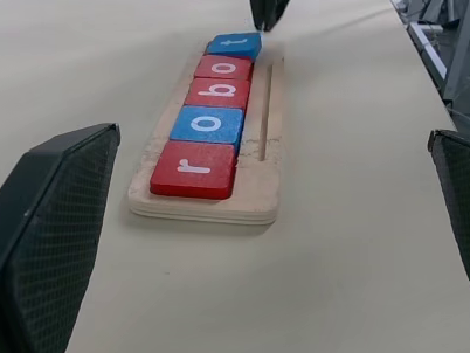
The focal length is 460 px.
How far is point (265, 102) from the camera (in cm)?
24.1
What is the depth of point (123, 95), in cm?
27.1
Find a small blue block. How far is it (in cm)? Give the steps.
Pixel: (246, 45)
Edges: (208, 47), (261, 47)
Apparent span = 261 - 208 = 53 px
Real span: about 3.3 cm
Depth = focal length * real span / apparent span = 460 * 3.3 / 53 = 28.6 cm
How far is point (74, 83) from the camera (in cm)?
28.1
